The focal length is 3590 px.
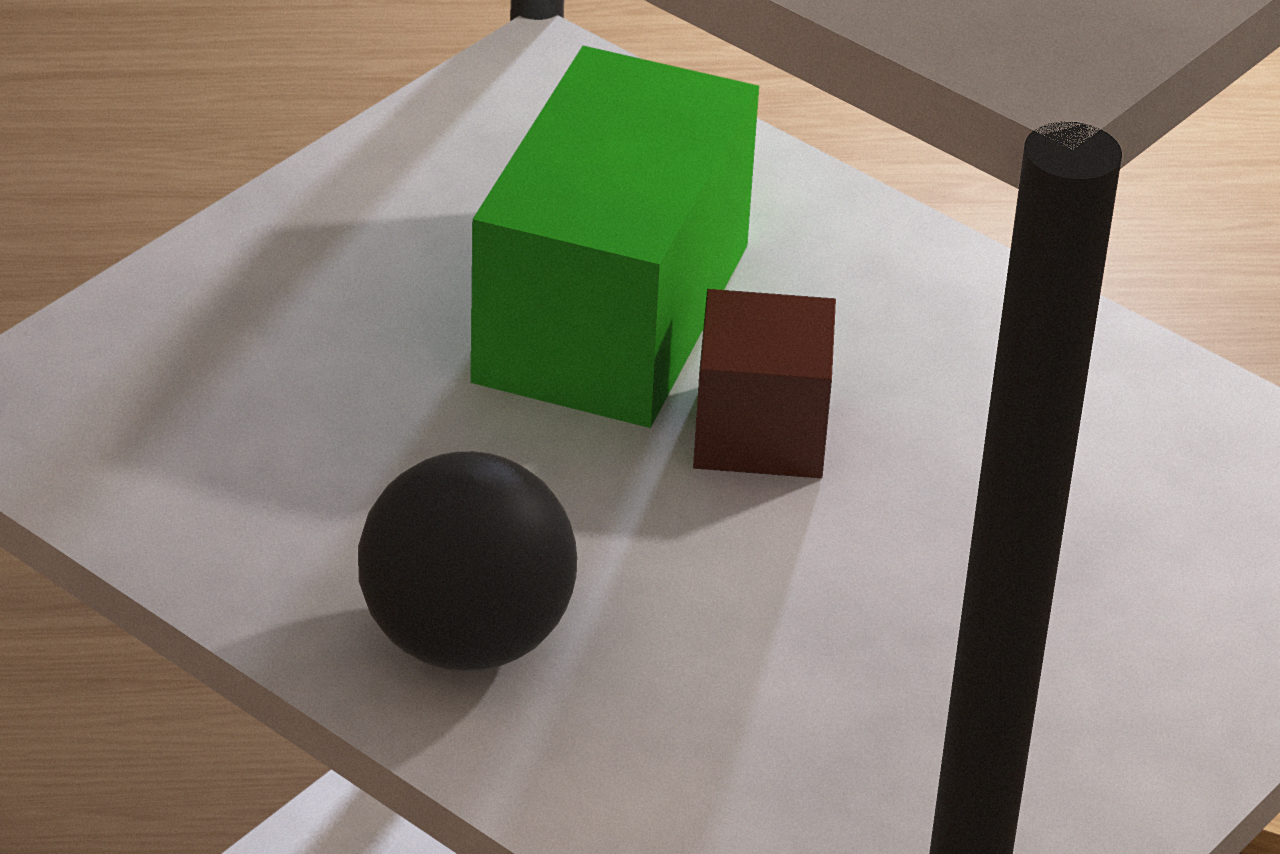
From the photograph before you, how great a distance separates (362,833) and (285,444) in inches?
11.88

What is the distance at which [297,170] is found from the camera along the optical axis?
110.0 cm

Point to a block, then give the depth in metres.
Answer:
(764,383), 0.980 metres

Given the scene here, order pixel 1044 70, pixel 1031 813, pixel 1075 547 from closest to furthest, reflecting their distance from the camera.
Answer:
pixel 1044 70
pixel 1031 813
pixel 1075 547

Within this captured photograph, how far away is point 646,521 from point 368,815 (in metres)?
0.329

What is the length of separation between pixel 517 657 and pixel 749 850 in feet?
0.263

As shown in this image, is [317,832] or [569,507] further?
[317,832]

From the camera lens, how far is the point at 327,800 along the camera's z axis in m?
1.282

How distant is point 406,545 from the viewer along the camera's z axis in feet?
2.964

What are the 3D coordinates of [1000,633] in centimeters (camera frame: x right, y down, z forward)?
(7.2, 4.1, 71.4)

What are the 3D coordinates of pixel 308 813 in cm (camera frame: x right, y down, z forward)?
(-11.8, 13.7, 127.7)

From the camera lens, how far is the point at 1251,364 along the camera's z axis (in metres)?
1.514

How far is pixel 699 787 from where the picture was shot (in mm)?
909

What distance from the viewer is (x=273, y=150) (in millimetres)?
1602

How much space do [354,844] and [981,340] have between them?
34.2 cm

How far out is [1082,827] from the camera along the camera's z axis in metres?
0.903

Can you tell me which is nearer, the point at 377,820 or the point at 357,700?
the point at 357,700

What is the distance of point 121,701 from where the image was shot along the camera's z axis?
1335 mm
